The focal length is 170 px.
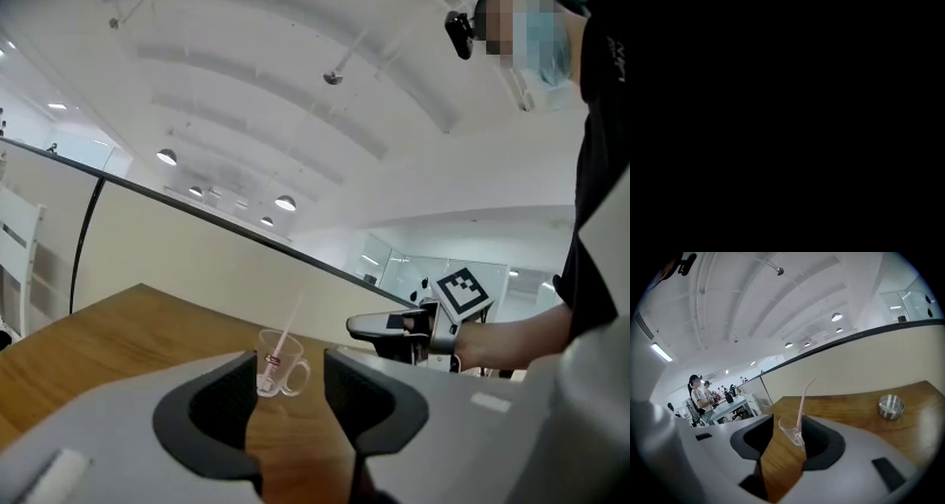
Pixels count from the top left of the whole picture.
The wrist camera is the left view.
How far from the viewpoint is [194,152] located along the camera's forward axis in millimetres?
4041

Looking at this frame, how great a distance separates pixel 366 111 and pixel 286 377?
3475mm

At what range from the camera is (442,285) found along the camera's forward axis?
0.636ft

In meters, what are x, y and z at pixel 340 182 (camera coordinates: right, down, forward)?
(0.652, -1.772, 4.304)

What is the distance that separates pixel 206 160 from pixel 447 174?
573.4 cm

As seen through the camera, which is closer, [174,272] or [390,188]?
[174,272]

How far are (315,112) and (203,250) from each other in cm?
342.1

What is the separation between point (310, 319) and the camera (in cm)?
62.7

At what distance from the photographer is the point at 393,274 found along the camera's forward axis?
4.392 metres

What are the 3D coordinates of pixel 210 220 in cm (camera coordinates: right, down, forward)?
(-31.5, -9.9, 47.9)

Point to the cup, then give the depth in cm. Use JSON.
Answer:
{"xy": [280, 366], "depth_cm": 23.8}

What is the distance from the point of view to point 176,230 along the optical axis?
1.427ft

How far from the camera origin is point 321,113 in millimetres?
2753

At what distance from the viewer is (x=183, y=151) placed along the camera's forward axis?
3.884m

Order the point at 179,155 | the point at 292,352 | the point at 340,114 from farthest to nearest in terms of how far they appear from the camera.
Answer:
the point at 179,155
the point at 340,114
the point at 292,352

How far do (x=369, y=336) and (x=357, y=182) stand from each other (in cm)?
421.7

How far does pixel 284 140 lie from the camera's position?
348.8 centimetres

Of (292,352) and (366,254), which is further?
(366,254)
